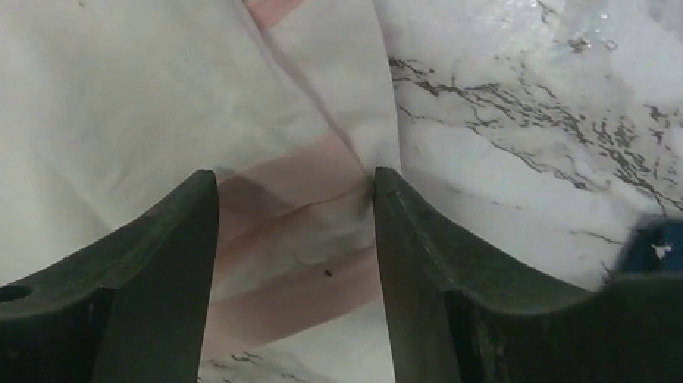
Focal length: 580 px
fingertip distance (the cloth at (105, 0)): 68 millimetres.
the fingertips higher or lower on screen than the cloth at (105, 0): Lower.
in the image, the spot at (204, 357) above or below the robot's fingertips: Below.
